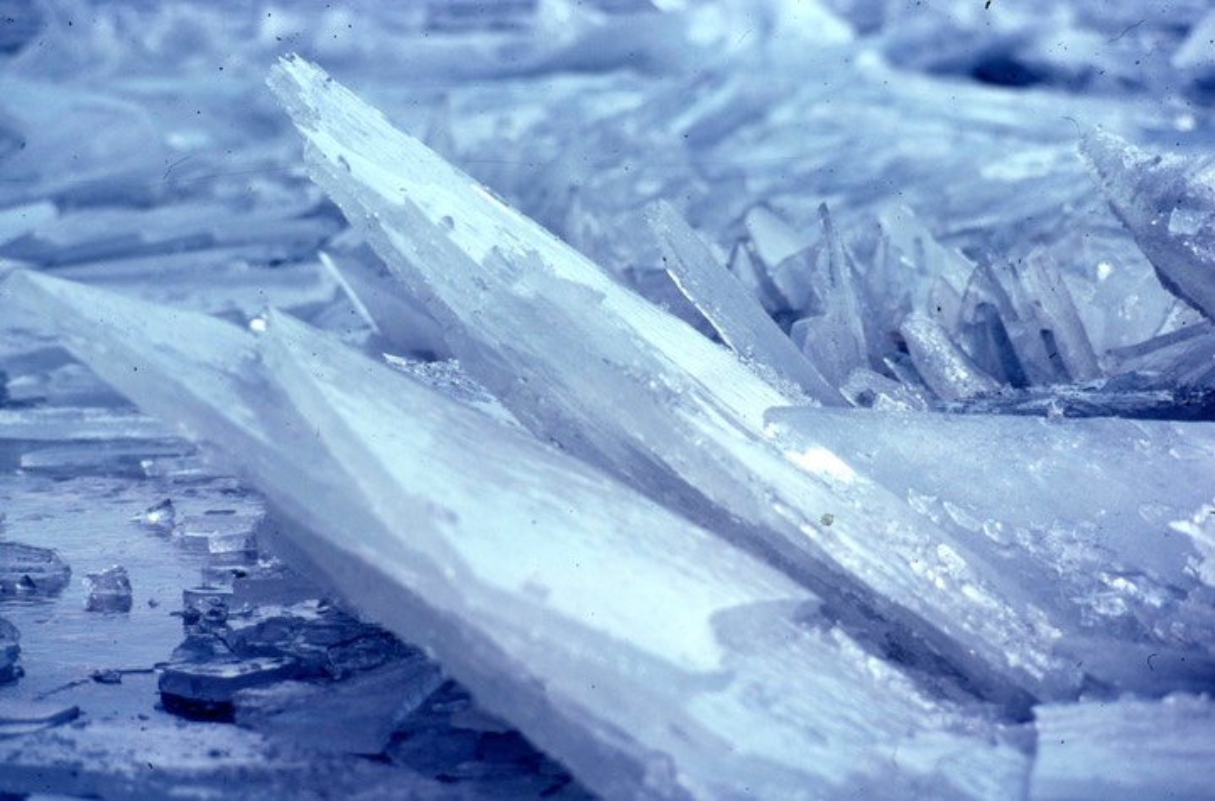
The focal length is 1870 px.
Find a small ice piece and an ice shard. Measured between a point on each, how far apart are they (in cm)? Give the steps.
Small ice piece: pixel (340, 708), depth ≈ 172.8 cm
Ice shard: pixel (649, 396), depth ≈ 170.3 cm
Gap in the image plane ≈ 40.5 cm
Depth gap = 172.8 − 170.3 = 2.5 cm
Distance = √(gap in the image plane² + depth gap²) = √(40.5² + 2.5²) = 40.6 cm
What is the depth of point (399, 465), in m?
1.463
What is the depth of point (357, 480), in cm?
146.3
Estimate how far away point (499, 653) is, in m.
1.455
